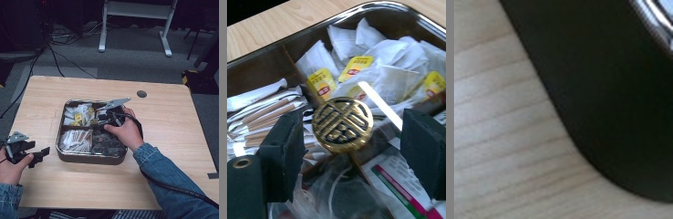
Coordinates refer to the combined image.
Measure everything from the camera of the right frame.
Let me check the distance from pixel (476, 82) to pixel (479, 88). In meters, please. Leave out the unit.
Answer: 0.003
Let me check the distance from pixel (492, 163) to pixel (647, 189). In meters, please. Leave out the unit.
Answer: 0.055
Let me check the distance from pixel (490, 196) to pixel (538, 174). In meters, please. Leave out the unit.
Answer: 0.020
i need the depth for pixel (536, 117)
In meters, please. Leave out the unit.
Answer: 0.179
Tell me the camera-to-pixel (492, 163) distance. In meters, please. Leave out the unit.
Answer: 0.164
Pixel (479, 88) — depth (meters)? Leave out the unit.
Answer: 0.178
